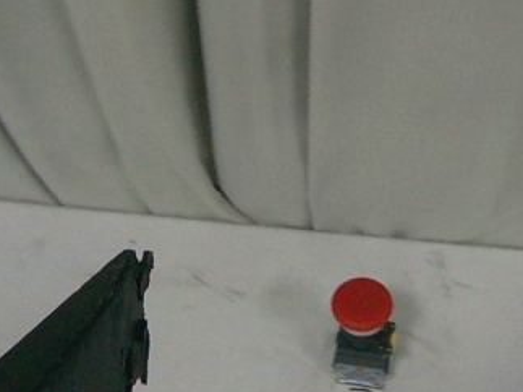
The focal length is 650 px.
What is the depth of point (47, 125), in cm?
47.8
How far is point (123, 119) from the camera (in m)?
0.45
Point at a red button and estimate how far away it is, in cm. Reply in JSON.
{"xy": [360, 303], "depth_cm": 38.8}
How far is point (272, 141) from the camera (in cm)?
45.3
